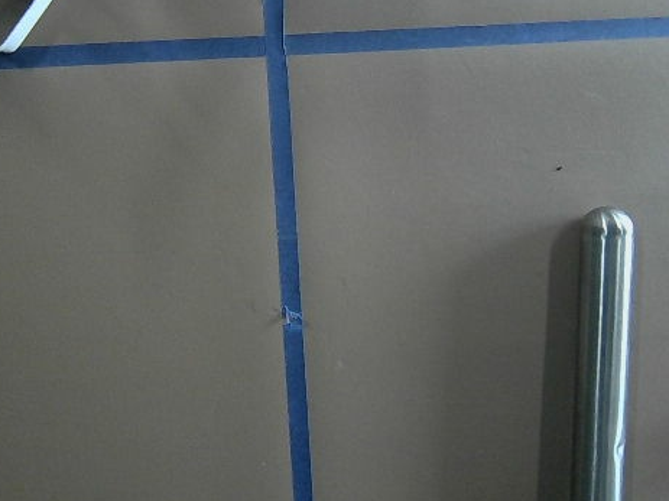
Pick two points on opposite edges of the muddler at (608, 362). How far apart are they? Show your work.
Real size ≈ 2.5 cm
Opposite edges: (578, 361), (630, 363)
Apparent size = √((630 − 578)² + (363 − 361)²) = 52 px
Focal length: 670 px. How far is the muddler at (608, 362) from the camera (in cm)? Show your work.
Depth = focal length × real size / apparent size = 670 × 2.5 / 52 = 32.2 cm
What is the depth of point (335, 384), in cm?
33.8
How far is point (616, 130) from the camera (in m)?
0.333
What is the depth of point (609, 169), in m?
0.335
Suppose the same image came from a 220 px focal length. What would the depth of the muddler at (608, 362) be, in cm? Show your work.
Depth = focal length × real size / apparent size = 220 × 2.5 / 52 = 10.6 cm
